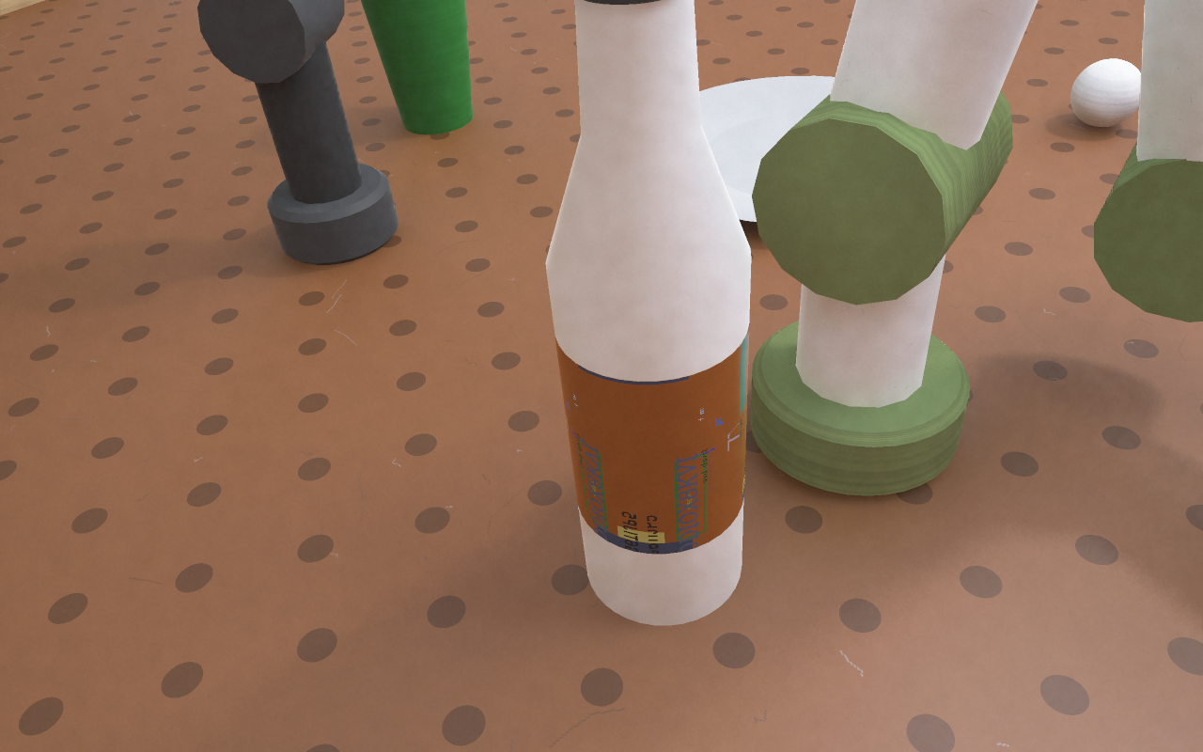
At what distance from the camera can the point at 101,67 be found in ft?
2.827

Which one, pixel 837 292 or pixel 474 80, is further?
pixel 474 80

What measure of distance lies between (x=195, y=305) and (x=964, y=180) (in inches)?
16.52

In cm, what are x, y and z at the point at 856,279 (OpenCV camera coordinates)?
(8.8, -3.3, 31.3)

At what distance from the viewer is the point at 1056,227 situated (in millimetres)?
516

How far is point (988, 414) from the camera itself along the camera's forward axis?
40.3 cm

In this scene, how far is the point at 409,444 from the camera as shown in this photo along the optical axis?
417 mm

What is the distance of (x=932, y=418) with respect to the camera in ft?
1.157

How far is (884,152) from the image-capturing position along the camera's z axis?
0.281m

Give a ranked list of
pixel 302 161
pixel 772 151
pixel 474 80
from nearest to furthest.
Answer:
pixel 772 151 → pixel 302 161 → pixel 474 80

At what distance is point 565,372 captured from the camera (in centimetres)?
27.8

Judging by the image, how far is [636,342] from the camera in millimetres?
250

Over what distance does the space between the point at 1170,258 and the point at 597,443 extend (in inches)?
9.09

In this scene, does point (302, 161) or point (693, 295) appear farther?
point (302, 161)

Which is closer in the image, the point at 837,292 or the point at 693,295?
the point at 693,295

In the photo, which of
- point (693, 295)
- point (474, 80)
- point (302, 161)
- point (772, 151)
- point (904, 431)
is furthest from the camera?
point (474, 80)

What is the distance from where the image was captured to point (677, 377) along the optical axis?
25.8 cm

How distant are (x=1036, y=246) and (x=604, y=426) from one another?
1.121 ft

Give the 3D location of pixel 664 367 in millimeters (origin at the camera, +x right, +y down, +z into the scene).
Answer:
(18, -2, 255)

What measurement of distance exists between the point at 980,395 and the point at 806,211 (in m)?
0.159

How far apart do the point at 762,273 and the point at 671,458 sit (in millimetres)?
250

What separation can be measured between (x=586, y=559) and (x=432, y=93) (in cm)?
43.6

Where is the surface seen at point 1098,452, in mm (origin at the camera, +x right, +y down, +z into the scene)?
(207, 32, 380)
